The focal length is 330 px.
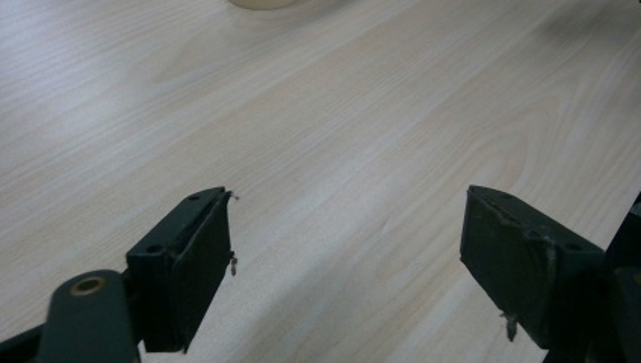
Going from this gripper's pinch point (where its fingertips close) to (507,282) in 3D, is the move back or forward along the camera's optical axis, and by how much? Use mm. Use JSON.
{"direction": "back", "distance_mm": 43}

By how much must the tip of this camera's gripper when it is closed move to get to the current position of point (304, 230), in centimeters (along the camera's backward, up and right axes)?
(-3.8, -1.5, -1.7)

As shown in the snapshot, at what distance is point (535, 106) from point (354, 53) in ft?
0.392

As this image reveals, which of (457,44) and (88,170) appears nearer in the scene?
(88,170)

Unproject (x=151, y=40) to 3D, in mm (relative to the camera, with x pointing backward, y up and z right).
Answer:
(-224, 97, -116)

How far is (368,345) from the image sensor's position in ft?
0.416

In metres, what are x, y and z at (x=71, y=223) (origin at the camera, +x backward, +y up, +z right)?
(-0.148, -0.019, -0.113)

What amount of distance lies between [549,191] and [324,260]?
4.85 inches

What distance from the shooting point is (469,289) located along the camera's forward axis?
0.459 feet

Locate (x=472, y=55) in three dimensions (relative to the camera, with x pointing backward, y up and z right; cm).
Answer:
(-22.7, 8.8, 10.6)

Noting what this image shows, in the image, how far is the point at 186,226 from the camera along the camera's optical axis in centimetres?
6.7

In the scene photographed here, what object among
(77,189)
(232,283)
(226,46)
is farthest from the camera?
(226,46)

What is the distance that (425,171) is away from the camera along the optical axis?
17.1 centimetres

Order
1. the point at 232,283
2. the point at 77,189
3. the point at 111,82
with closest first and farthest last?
the point at 232,283
the point at 77,189
the point at 111,82

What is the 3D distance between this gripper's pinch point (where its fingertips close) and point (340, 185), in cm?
5.2

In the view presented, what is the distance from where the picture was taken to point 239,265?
142 mm

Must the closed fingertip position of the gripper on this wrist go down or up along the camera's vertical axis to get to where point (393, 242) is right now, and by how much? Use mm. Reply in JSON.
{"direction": "down", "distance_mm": 20}

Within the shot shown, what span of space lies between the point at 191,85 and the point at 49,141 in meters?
0.080

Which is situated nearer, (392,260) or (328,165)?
(392,260)

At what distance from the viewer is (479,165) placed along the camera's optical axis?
0.576ft

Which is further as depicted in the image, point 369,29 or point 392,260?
point 369,29

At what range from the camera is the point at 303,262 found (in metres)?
0.143

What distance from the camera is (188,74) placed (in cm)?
20.6

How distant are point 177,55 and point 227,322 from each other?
0.570ft

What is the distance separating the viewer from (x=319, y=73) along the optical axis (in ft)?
0.693

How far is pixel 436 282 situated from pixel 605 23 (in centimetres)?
26.6

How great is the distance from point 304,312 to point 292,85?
0.134 meters
